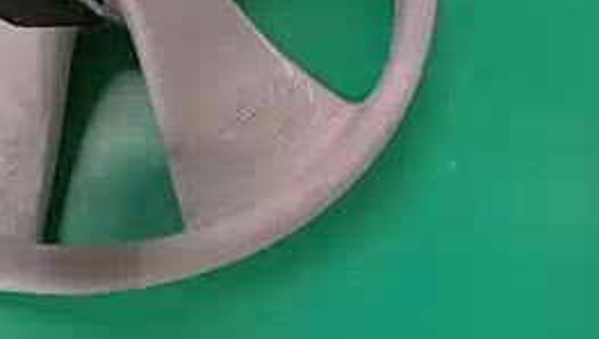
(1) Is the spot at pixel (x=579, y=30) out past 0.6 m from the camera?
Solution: no
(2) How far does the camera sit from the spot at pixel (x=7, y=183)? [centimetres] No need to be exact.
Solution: 19 cm
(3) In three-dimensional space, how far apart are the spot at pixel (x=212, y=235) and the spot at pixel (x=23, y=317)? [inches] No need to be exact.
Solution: 3 in
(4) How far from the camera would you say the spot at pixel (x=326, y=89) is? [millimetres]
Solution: 229 mm
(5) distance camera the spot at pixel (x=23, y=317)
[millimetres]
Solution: 198 mm
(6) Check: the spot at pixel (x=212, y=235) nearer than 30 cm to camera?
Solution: yes
